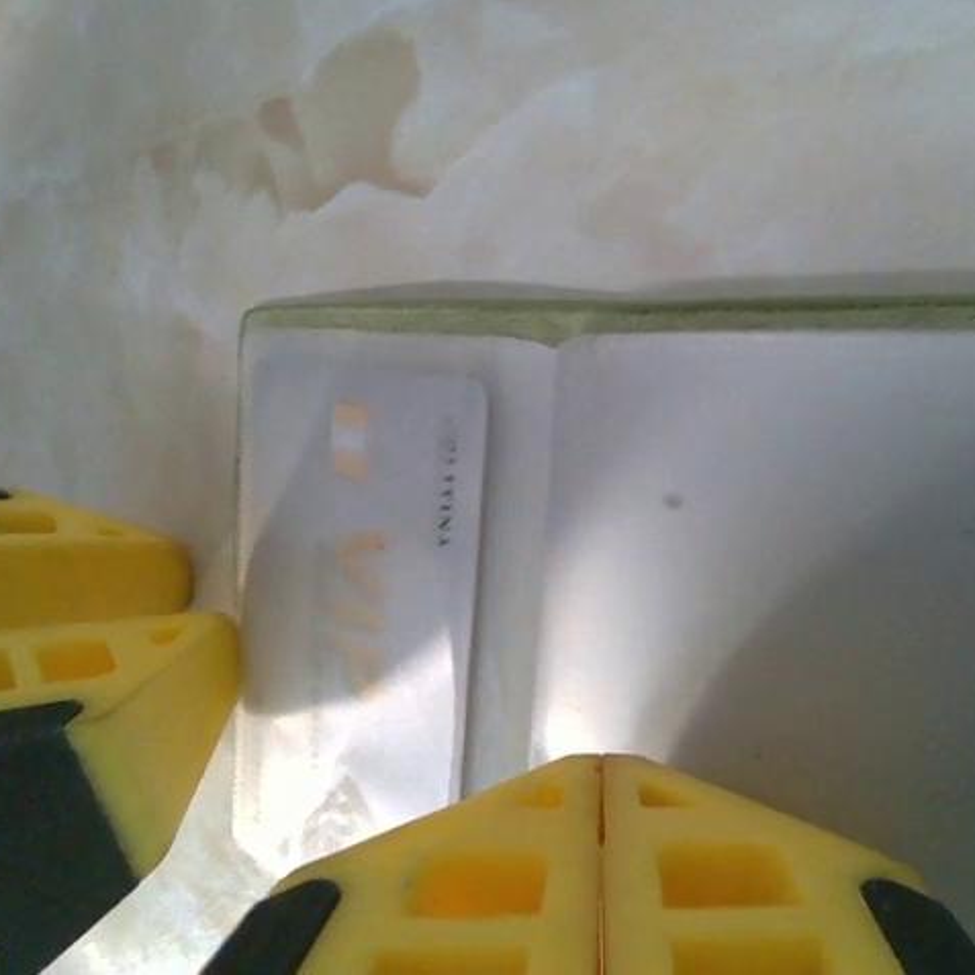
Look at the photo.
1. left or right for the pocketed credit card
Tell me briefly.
I'm going with left.
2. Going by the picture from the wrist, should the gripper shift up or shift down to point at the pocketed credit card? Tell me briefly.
Should be up.
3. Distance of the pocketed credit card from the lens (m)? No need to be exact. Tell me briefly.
I'd say 0.13 m.
